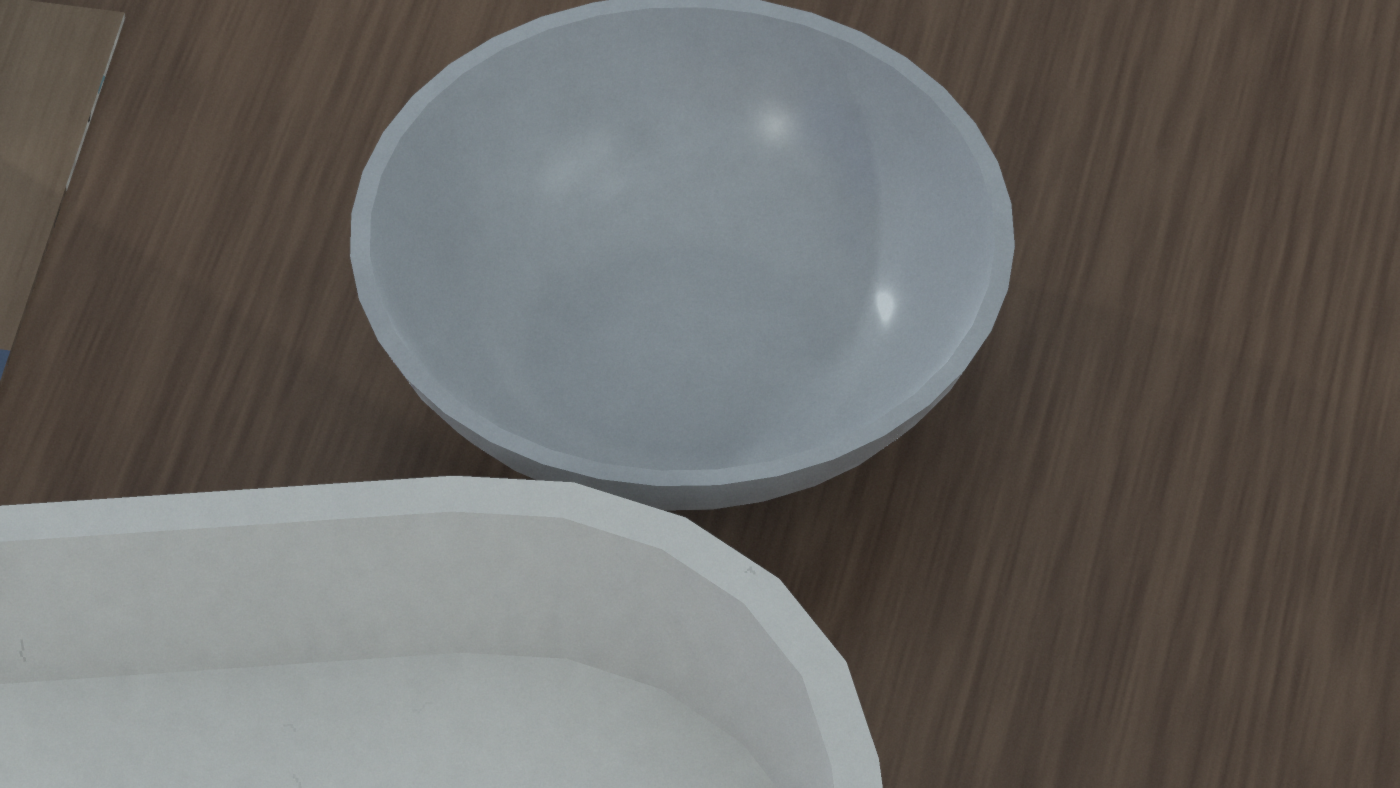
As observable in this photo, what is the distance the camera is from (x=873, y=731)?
0.779 meters

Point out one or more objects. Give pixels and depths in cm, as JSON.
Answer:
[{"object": "bowl", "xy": [682, 248], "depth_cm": 83.6}]

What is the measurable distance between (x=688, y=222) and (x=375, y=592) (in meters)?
0.101

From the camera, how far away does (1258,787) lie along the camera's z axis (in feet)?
2.535

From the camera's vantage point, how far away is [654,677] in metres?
0.777

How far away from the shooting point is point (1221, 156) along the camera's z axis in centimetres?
85.5

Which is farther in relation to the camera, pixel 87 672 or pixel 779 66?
pixel 779 66

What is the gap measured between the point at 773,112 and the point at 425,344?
0.240 ft

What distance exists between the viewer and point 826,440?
80.7 centimetres

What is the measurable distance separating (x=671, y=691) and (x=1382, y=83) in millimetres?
175

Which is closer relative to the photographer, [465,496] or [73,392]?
[465,496]

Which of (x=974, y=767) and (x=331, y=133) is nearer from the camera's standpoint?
(x=974, y=767)

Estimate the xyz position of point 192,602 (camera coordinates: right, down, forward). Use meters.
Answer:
(-0.074, 0.031, 0.769)

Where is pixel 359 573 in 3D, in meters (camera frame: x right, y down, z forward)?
(-0.050, 0.026, 0.767)

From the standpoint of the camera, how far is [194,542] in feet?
2.487

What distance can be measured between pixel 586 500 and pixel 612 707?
0.117 ft

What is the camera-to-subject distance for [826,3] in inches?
34.56

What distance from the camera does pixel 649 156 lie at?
33.11 inches
